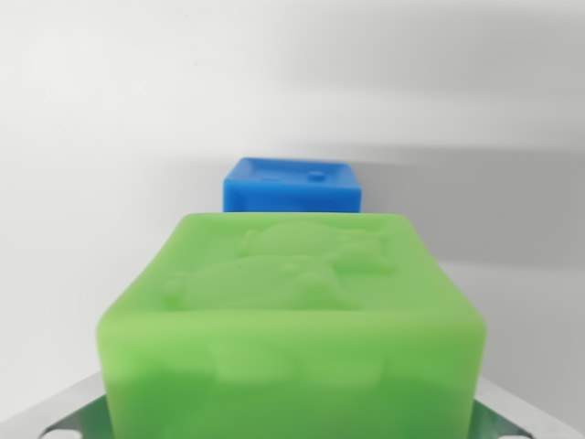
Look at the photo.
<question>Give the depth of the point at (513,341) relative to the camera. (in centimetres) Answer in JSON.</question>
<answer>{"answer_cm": 25.2}</answer>
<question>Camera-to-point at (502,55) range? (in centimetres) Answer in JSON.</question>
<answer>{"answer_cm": 21.4}</answer>
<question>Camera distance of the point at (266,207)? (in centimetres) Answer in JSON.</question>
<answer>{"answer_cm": 18.2}</answer>
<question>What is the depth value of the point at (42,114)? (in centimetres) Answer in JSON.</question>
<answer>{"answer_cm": 22.1}</answer>
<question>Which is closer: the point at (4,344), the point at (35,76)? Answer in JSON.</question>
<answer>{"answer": "point at (35,76)"}</answer>
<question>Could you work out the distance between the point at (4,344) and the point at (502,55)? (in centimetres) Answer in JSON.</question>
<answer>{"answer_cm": 29.4}</answer>
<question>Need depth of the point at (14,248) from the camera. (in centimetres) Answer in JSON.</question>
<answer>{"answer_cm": 23.9}</answer>
